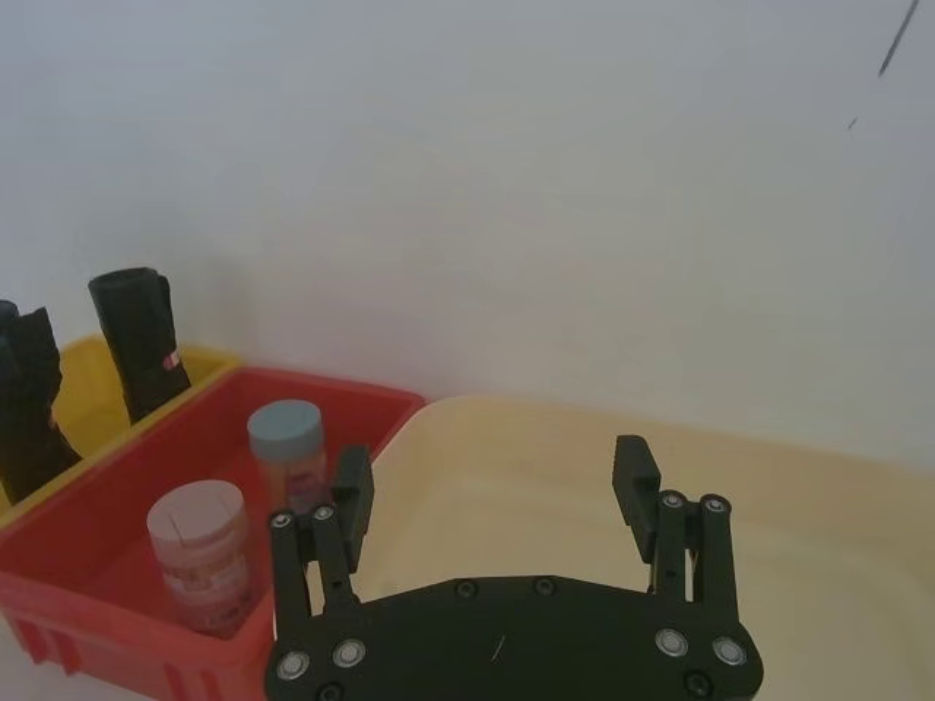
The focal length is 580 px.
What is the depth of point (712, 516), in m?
0.143
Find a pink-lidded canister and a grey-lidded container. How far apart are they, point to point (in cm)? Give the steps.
Pink-lidded canister: pixel (199, 526), depth ≈ 30.1 cm
Grey-lidded container: pixel (287, 431), depth ≈ 38.1 cm
Offset across the image ≈ 4.4 cm
Depth offset = 38.1 - 30.1 = 8.0 cm
Total distance = √(offset across the image² + depth offset²) = √(4.4² + 8.0²) = 9.1 cm
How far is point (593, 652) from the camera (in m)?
0.102
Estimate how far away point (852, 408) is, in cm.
35.6
